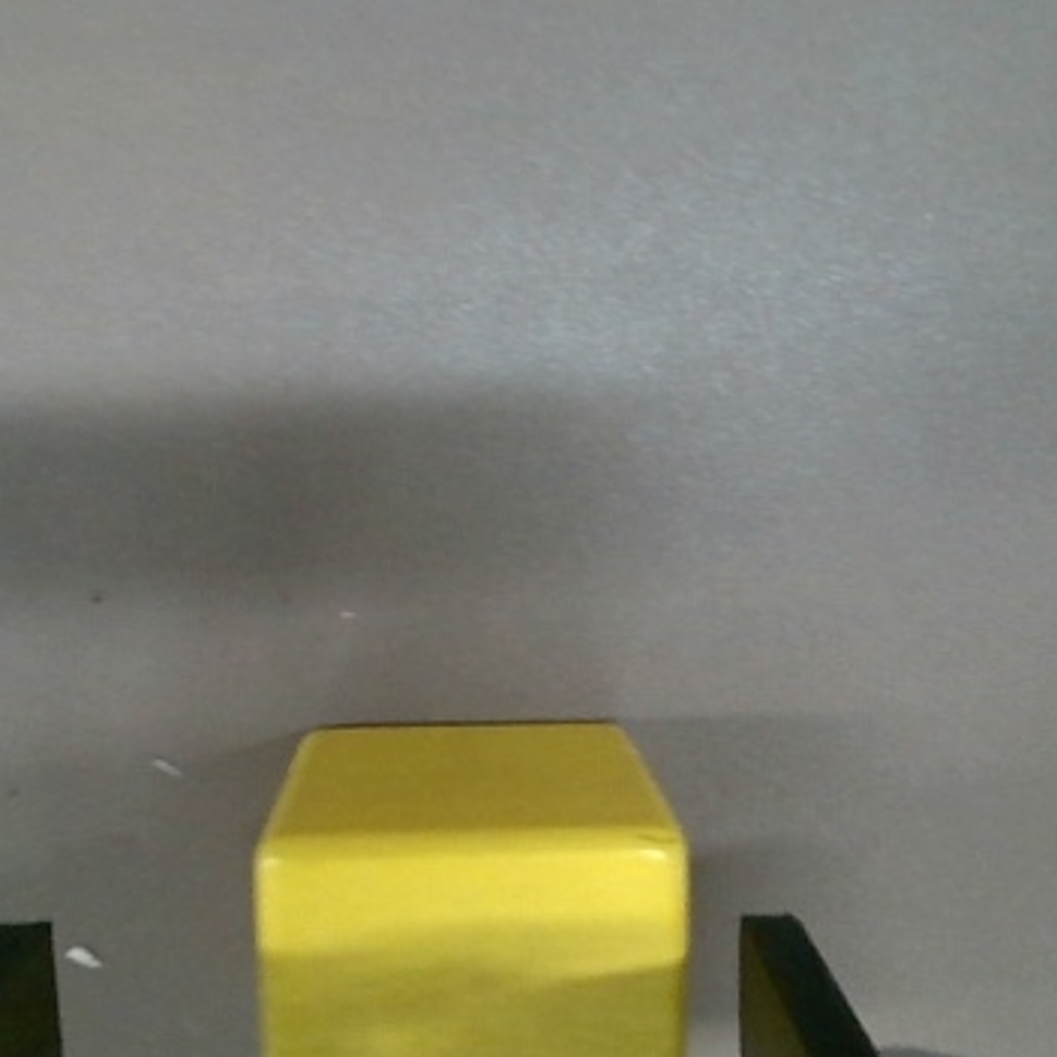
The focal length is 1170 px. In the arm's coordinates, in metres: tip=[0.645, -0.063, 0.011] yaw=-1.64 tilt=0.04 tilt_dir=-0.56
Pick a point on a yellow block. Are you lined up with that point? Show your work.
Yellow block: pixel (472, 887)
Going straight down, the gripper lands at: (399, 941)
Offset right in the picture ≈ 0.010 m
Offset up in the picture ≈ 0.020 m
Picture right, in the arm's axes = (cos(yaw), sin(yaw)) = (cos(-1.64), sin(-1.64)) = (-0.069, -0.998)
Picture up, in the arm's axes = (-sin(yaw), cos(yaw)) = (0.998, -0.069)
Move = offset right × picture right + offset up × picture up = 0.010 × (-0.069, -0.998) + 0.020 × (0.998, -0.069) = (0.019, -0.011) m
Target = tip + move = (0.645, -0.063) + (0.019, -0.011) = (0.664, -0.074) m
Length of the move = √(0.019² + (-0.011)²) = 0.022 m
Lined up (within 0.02 m)? 0.022 ≥ 0.02, so no
